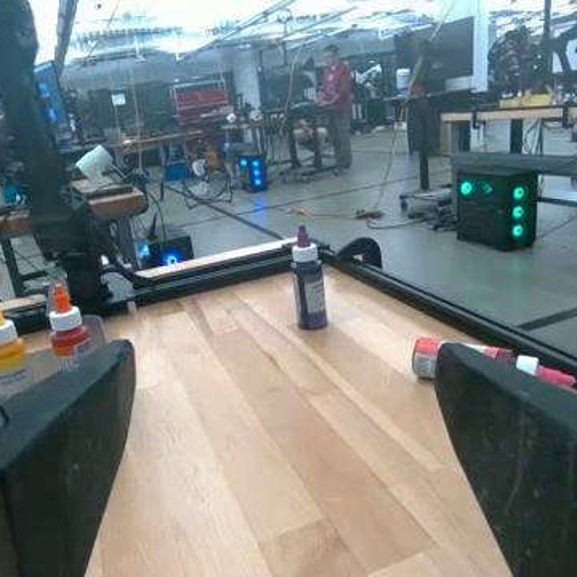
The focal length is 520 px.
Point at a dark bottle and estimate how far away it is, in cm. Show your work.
Pixel: (310, 289)
Opposite edges: (303, 226), (313, 330)
Apparent span = √((313 - 303)² + (330 - 226)²) = 104 px
Actual span ≈ 12.0 cm
Distance = focal length · actual span / apparent span = 520 · 12.0 / 104 = 60.0 cm
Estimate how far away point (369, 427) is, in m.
0.412
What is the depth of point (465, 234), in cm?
334.5
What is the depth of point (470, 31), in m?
3.040
